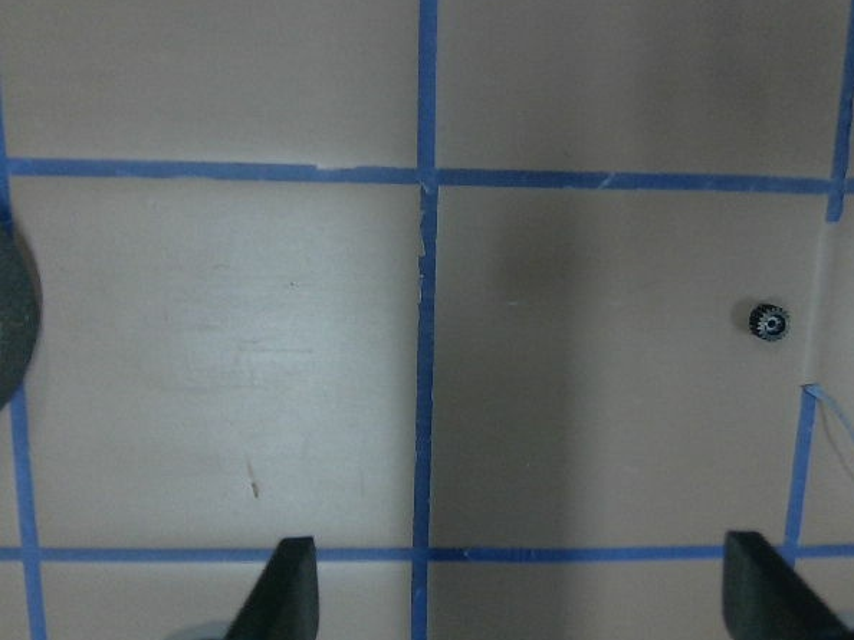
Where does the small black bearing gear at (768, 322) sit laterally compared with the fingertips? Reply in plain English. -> The horizontal offset in the image from the tool tip to the small black bearing gear at (768, 322) is 0.170 m right.
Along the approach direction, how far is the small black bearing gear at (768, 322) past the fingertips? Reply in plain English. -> The remaining forward travel before the fingers are even with the small black bearing gear at (768, 322) is 0.249 m.
